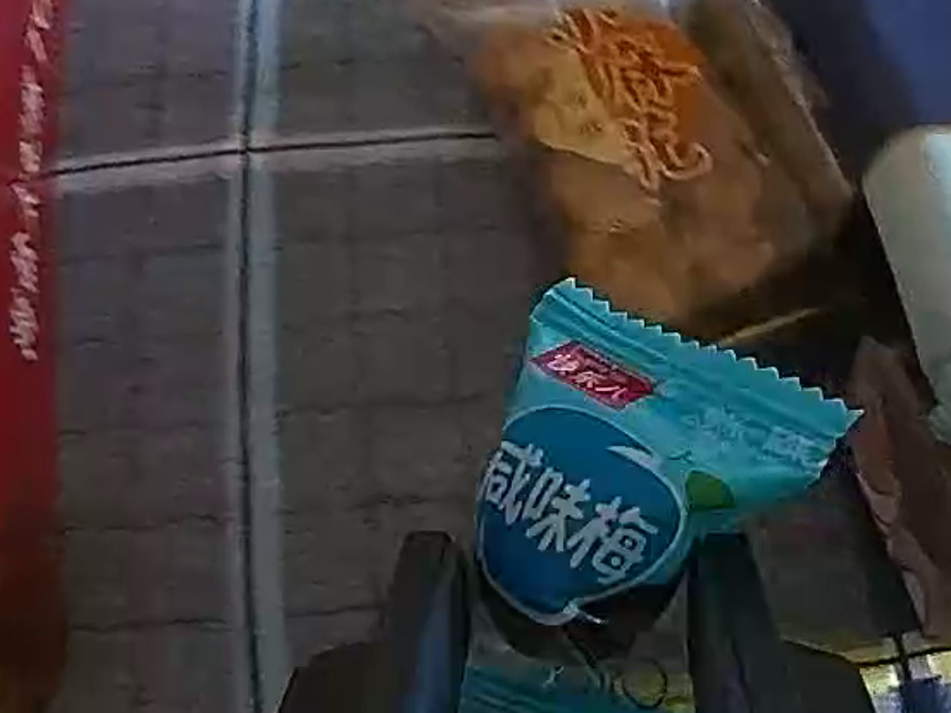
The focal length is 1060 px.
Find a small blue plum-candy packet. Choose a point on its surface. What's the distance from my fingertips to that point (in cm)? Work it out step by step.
Where the fingertips would meet: at (577, 571), depth ~ 13.1 cm
Small blue plum-candy packet: at (646, 441), depth ~ 11.0 cm
Forward = object depth - fingertip depth = 11.0 - 13.1 = -2.1 cm
Right of the fingertips ~ 0.7 cm
Down from the fingertips ~ -1.9 cm
Distance = sqrt(forward**2 + right**2 + down**2) = sqrt((-2.1)**2 + 0.7**2 + (-1.9)**2) = 2.9 cm
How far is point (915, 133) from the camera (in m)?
0.154
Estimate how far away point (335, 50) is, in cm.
20.8
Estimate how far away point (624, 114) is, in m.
0.184
